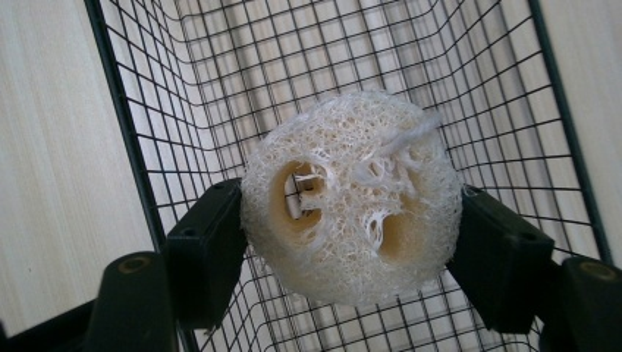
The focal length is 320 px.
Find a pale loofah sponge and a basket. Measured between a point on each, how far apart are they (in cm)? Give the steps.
Pale loofah sponge: pixel (355, 254), depth ≈ 7.7 cm
Basket: pixel (220, 66), depth ≈ 18.6 cm
Difference across the image ≈ 10.4 cm
Depth difference = 18.6 - 7.7 = 10.9 cm
Distance = √(difference across the image² + depth difference²) = √(10.4² + 10.9²) = 15.1 cm
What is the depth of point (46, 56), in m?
0.19
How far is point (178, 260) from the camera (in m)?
0.07
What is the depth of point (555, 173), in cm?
18.1
